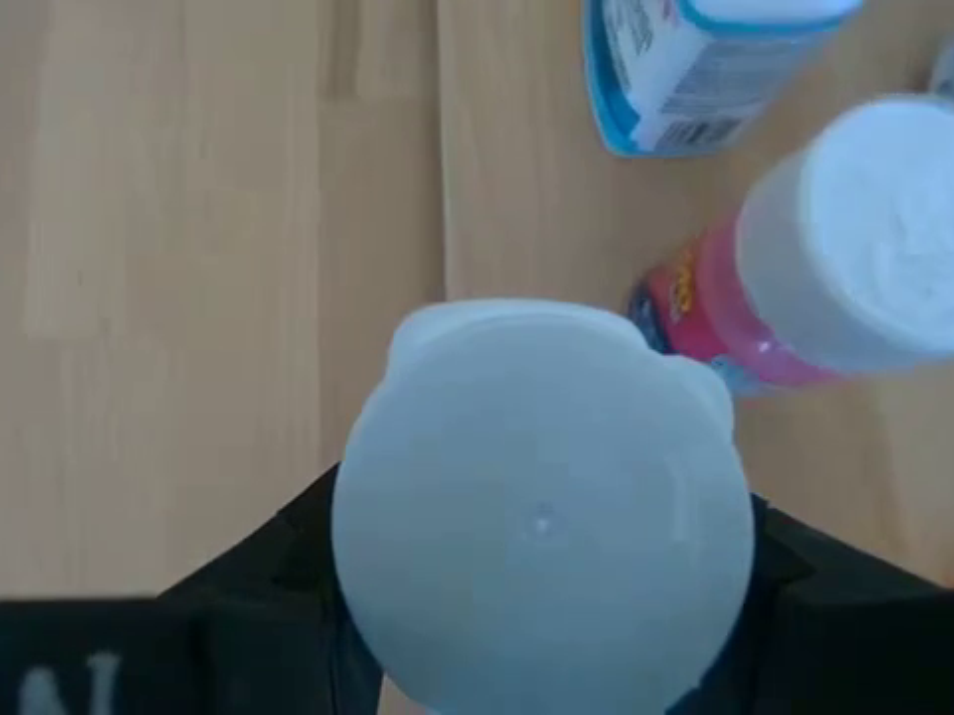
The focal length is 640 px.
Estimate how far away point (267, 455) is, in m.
0.198
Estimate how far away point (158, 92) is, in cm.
22.0
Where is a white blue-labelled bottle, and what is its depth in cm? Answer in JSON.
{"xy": [694, 60], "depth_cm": 12.9}
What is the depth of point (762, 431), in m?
0.157
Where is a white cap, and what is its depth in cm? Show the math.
Location: (899, 225)
Endpoints: (865, 106), (929, 360)
Size in pixels = sqrt((929 - 865)^2 + (360 - 106)^2) = 262 px
Actual size ≈ 3.7 cm
Distance = focal length * actual size / size in pixels = 640 * 3.7 / 262 = 9.0 cm
